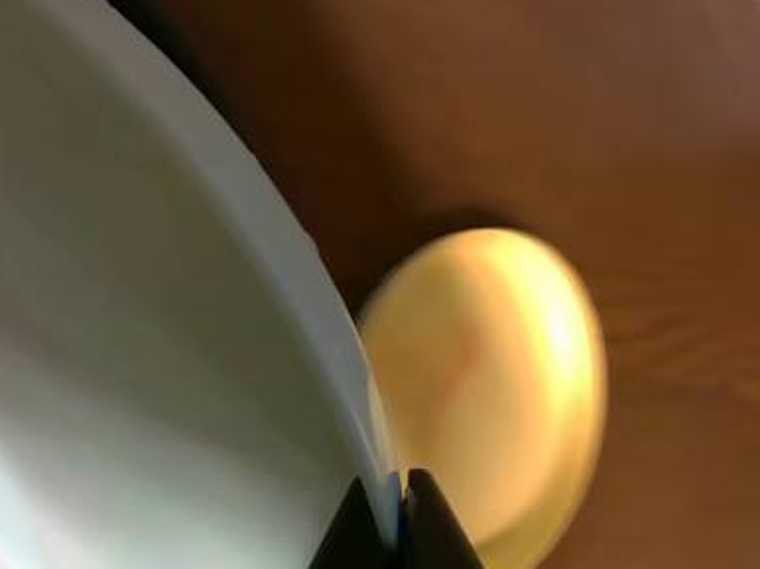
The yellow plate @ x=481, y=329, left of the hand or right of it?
right
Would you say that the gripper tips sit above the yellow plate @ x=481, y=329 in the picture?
no
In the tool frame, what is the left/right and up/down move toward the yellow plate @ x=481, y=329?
53 millimeters to the right and 86 millimeters down
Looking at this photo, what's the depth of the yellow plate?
335 millimeters
